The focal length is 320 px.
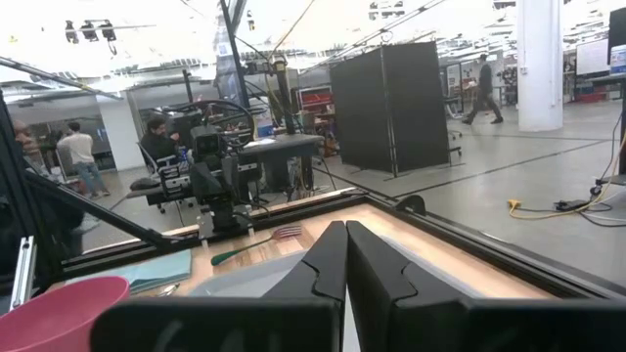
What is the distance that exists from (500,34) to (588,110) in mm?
1742

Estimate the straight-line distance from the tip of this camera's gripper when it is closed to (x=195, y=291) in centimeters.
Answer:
46.5

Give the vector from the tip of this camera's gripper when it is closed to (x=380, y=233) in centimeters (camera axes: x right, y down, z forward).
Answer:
(12.4, 9.3, 53.3)

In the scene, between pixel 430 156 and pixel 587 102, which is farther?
pixel 587 102

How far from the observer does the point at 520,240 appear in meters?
2.15

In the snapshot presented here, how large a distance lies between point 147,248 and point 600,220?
9.333 ft

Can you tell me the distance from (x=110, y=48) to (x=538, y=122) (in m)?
5.75

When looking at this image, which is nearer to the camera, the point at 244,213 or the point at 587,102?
the point at 244,213

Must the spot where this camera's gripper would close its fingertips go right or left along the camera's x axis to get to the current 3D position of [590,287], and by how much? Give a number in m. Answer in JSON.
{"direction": "right", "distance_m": 0.311}

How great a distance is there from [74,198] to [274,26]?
177.74 inches

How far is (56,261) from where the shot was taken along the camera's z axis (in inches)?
25.72

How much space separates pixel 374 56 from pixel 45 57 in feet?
13.54

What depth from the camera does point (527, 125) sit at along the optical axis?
433.0cm

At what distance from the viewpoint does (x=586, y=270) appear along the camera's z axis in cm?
173.6

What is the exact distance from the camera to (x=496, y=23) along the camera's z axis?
4.78 meters

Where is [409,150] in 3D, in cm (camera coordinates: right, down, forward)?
(121.5, -35.2, 406.8)

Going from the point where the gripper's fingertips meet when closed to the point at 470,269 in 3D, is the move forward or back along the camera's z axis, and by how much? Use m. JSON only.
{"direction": "forward", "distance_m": 0.359}

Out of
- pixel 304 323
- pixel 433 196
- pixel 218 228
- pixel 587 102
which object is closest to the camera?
pixel 304 323

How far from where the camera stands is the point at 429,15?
4676 mm

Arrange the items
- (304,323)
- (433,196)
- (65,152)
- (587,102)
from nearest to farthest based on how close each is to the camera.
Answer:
(304,323) < (433,196) < (65,152) < (587,102)

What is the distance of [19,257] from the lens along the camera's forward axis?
597 mm

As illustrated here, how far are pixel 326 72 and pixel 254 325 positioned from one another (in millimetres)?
5136

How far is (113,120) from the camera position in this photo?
4.29m

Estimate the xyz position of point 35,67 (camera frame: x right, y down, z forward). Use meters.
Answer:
(-3.506, -1.381, 3.971)

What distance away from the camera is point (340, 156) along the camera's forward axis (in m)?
4.97

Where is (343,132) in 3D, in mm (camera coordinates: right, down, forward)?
(439, -669, 4732)

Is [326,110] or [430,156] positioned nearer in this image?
[430,156]
